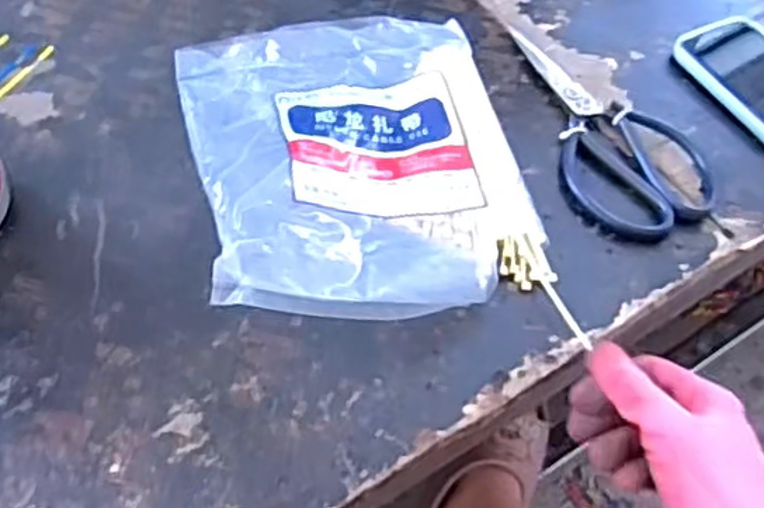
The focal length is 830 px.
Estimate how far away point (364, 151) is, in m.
0.48
